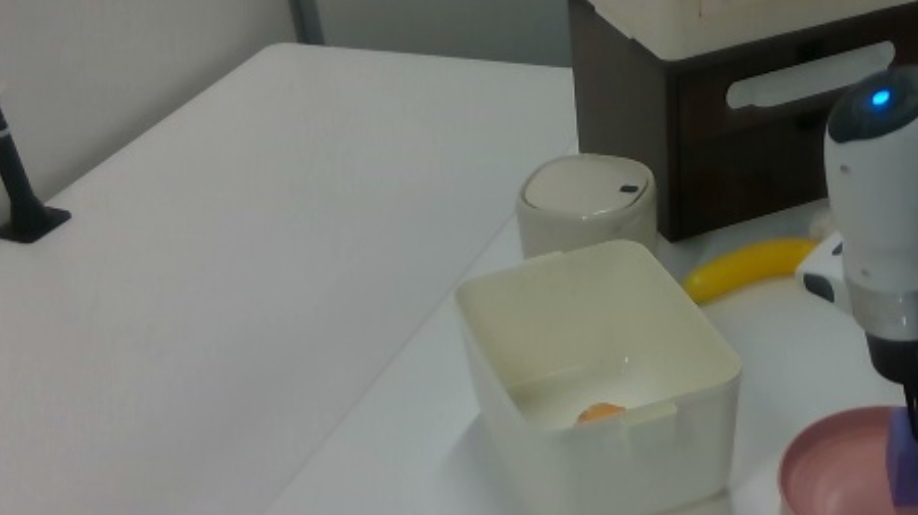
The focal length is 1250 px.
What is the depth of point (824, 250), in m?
0.935
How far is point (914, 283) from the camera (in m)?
0.844
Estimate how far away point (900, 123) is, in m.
0.773
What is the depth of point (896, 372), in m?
0.918
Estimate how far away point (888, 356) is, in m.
0.912
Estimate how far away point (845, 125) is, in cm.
79.6
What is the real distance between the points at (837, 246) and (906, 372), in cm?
10.7
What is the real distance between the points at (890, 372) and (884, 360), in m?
0.011
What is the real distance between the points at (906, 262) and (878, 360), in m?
0.112
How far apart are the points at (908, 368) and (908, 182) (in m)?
0.170
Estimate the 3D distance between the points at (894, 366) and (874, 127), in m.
0.206
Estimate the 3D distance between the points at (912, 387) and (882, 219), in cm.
16.4
